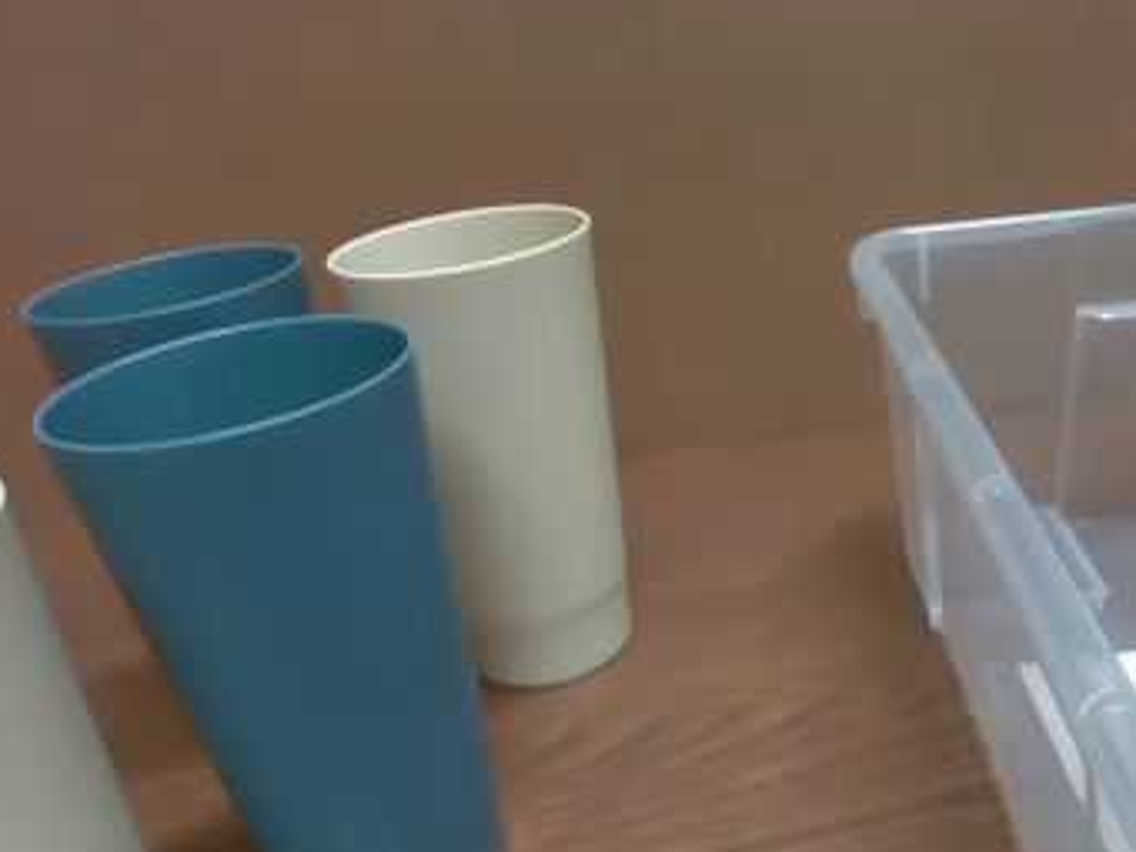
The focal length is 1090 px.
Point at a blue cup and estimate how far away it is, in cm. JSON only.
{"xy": [235, 446], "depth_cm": 23.1}
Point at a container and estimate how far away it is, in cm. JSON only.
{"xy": [1104, 506], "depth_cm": 47.5}
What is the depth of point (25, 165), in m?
0.53
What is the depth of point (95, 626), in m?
0.51
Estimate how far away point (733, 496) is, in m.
0.56
